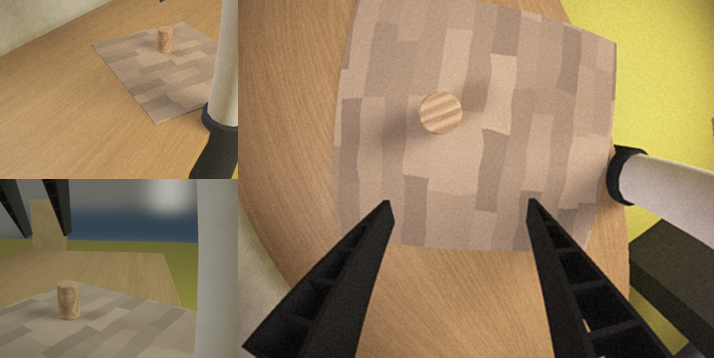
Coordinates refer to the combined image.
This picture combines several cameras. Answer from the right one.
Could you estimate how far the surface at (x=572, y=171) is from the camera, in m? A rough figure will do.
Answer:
Around 0.29 meters
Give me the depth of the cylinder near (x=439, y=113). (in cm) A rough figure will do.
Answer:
Around 19 centimeters
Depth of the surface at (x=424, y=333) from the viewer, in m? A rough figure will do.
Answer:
Around 0.33 meters
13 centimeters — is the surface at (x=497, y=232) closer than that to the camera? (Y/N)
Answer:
N
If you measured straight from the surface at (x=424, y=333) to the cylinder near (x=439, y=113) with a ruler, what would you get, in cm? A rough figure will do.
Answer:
Around 36 centimeters
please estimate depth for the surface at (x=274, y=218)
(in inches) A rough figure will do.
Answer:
Around 10 inches
